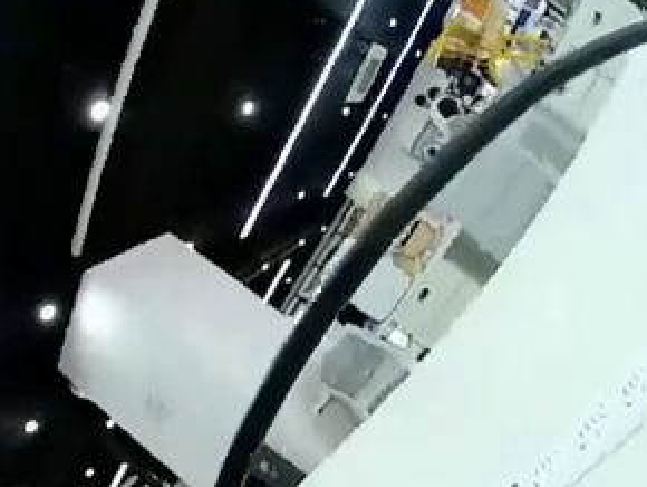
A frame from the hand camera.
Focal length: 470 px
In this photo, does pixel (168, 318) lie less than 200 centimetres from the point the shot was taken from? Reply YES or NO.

NO

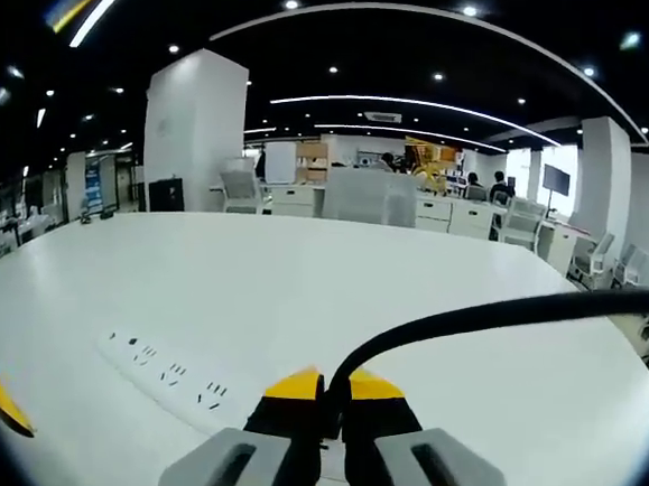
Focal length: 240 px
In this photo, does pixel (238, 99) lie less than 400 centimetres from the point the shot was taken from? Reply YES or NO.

YES

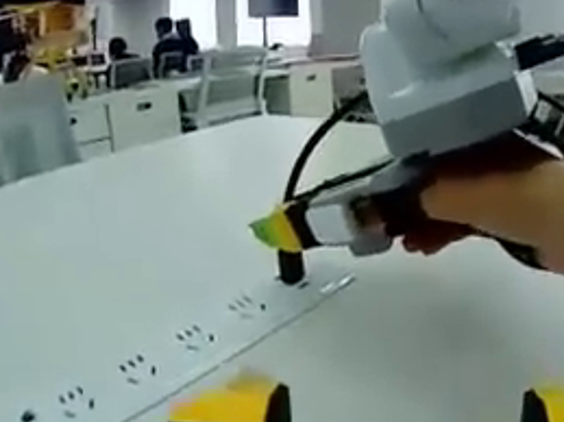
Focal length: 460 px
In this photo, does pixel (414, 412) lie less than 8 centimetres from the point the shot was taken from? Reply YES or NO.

NO

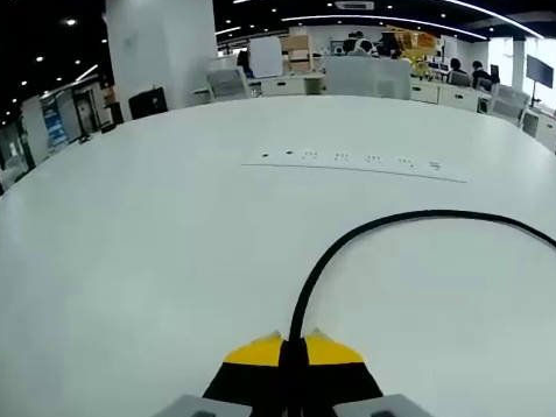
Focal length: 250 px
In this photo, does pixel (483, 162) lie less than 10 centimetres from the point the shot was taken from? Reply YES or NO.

NO

